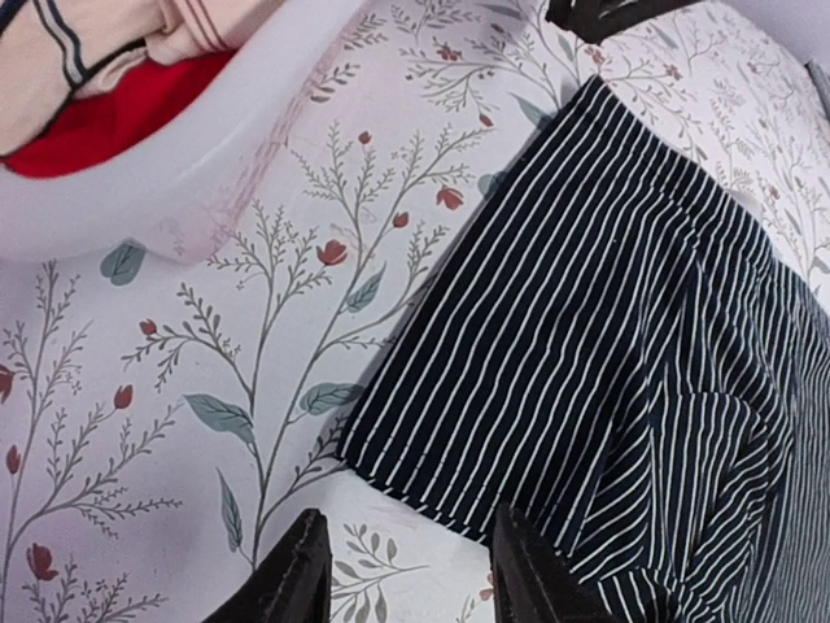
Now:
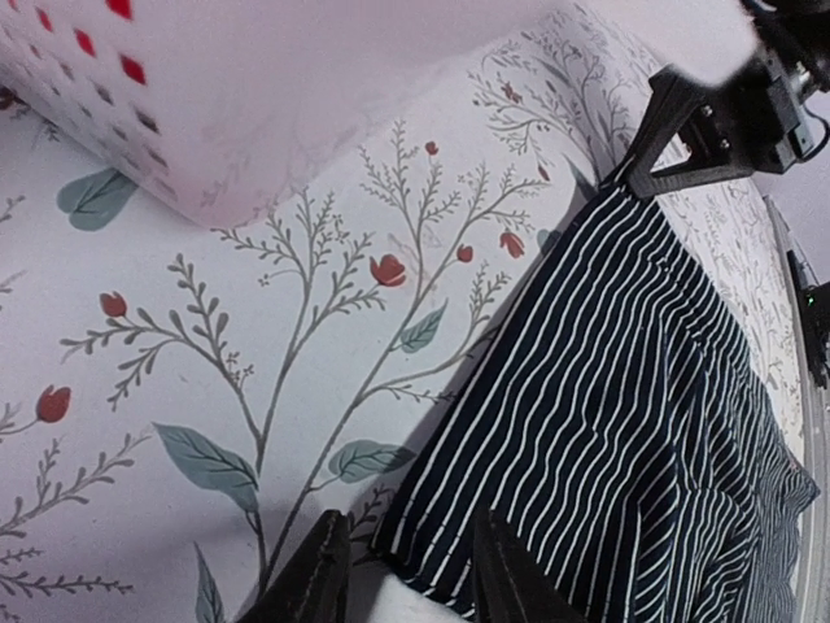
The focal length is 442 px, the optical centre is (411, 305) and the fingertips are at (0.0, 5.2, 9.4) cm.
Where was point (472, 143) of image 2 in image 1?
[405, 118]
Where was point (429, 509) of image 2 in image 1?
[377, 424]
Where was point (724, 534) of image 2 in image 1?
[738, 438]
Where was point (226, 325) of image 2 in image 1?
[219, 322]
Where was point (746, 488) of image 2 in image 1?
[765, 388]
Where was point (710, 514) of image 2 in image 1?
[713, 418]
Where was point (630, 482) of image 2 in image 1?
[601, 391]
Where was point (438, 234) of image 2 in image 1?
[374, 210]
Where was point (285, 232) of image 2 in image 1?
[250, 247]
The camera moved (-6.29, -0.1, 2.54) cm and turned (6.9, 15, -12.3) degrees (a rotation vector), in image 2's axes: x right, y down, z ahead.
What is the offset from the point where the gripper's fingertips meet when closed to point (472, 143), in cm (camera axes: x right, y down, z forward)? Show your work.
In image 1: (405, 118)
Lens distortion: small
Corrected for the turn = (405, 118) rotated by (-6.9, -15, 12.3) degrees = (324, 164)
Parallax in x = 324 - 472 = -148 px
Pixels from centre = 324 - 411 = -87 px
Depth = (focal length * move right - pixels from centre * move ahead) / parallax = (442 * (-6.29) - (-87) * 2.54) / (-148) = (-2780.18 - (-220.98)) / (-148) = -2559.2 / (-148) = 17.3 cm
Right of the camera: about 2.5 cm
Down from the camera: about -6.7 cm
From the fingertips = (right, down, depth) - fingertips = (2.5, -6.7, 17.3) - (0.0, 5.2, 9.4) = (2.5, -11.9, 7.9) cm
If I closed now, would that point be between the fingertips? no
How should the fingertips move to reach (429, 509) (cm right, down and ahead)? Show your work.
In image 1: (377, 424)
Lens distortion: small
Corrected for the turn = (377, 424) rotated by (-6.9, -15, 12.3) degrees = (218, 469)
Parallax in x = 218 - 429 = -211 px
Pixels from centre = 218 - 411 = -193 px
Depth = (focal length * move right - pixels from centre * move ahead) / parallax = (442 * (-6.29) - (-193) * 2.54) / (-211) = (-2780.18 - (-490.22)) / (-211) = -2289.96 / (-211) = 10.9 cm
Right of the camera: about 0.5 cm
Down from the camera: about 5.4 cm
From the fingertips = (right, down, depth) - fingertips = (0.5, 5.4, 10.9) - (0.0, 5.2, 9.4) = (0.5, 0.2, 1.5) cm
If I closed now, would that point be between the fingertips? maybe
